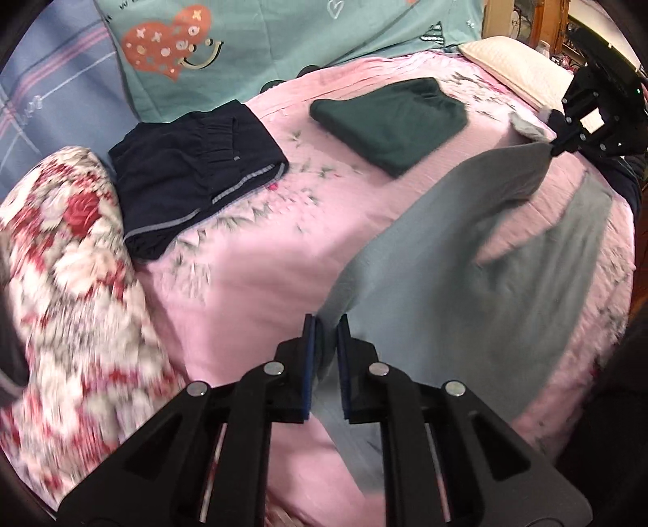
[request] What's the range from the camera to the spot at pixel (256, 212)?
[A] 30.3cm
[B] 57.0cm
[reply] [A] 30.3cm
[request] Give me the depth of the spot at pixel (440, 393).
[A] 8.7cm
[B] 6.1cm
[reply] [B] 6.1cm
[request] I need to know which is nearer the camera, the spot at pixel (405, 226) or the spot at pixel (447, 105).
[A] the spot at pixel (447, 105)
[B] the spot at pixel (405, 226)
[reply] [B] the spot at pixel (405, 226)
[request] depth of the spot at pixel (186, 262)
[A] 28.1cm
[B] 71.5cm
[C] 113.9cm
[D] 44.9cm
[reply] [A] 28.1cm
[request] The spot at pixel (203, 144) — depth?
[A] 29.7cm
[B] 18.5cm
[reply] [A] 29.7cm
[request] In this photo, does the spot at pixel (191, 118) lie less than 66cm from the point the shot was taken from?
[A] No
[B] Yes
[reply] [B] Yes
